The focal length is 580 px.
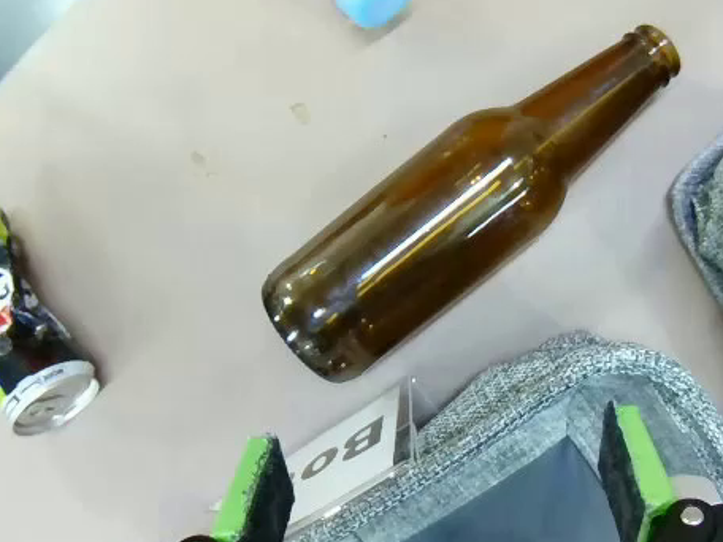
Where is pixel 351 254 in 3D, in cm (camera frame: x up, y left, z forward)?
(0.6, 0.4, 20.1)

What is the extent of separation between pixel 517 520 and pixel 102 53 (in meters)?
0.342

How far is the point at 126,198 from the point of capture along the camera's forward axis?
0.293 m

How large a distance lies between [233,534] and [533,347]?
167 millimetres

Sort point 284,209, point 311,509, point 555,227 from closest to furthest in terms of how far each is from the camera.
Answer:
point 311,509
point 555,227
point 284,209

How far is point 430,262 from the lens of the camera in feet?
0.652

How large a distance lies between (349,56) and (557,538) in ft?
0.797

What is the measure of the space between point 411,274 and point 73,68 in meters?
0.264

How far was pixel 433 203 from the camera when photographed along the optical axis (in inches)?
7.84

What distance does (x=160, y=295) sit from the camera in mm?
280

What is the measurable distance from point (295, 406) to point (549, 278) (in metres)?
0.127

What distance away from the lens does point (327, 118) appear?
269 millimetres

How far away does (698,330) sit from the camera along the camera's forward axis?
0.217 m

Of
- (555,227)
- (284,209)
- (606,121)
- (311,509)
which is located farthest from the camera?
(284,209)

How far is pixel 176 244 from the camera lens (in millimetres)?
281

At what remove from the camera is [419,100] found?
0.259 metres

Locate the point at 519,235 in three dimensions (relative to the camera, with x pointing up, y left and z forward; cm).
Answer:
(1.3, -5.8, 20.4)

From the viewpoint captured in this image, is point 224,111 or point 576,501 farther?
point 224,111

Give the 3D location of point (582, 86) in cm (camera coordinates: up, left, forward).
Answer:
(7.2, -8.6, 20.4)

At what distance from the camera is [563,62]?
0.800ft

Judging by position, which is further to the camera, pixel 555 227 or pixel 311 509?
pixel 555 227

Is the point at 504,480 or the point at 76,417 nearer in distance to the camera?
the point at 504,480

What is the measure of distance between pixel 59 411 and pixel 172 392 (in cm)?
7.0
